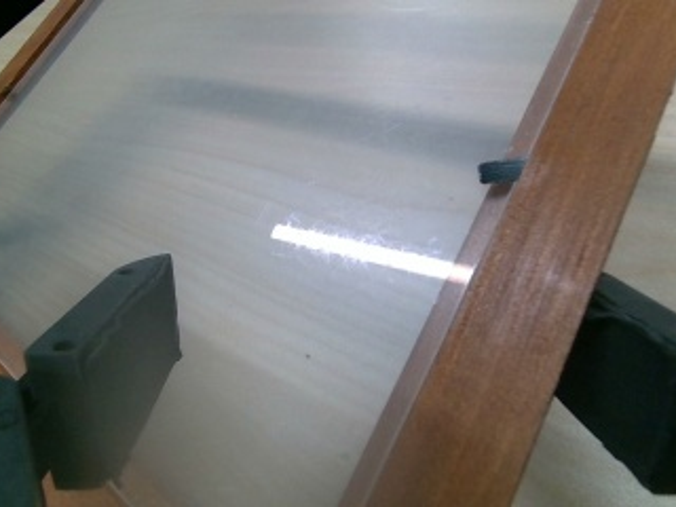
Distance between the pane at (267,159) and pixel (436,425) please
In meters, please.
I'd say 0.166 meters.
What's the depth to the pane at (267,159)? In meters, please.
About 0.213 meters from the camera.
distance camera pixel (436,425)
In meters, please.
It's 0.071 meters away.
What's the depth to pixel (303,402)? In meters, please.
I'd estimate 0.142 meters.
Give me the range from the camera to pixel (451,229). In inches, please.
About 6.4 inches from the camera.
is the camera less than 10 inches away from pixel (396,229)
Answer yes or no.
Yes
